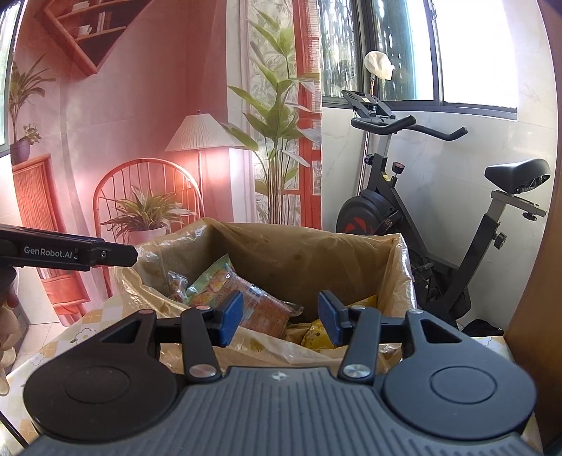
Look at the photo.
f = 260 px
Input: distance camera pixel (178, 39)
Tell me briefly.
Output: About 65.5 cm.
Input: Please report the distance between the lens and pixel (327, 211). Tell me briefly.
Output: Maybe 148.9 cm.
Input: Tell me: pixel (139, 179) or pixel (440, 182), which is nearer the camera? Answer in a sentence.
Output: That would be pixel (139, 179).
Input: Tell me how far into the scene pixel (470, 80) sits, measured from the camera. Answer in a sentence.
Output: I'd say 84.5 cm.
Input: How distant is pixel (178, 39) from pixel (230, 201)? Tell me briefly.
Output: Somewhere around 62.4 cm.
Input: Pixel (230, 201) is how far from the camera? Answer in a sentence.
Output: It's roughly 94.0 cm from the lens.
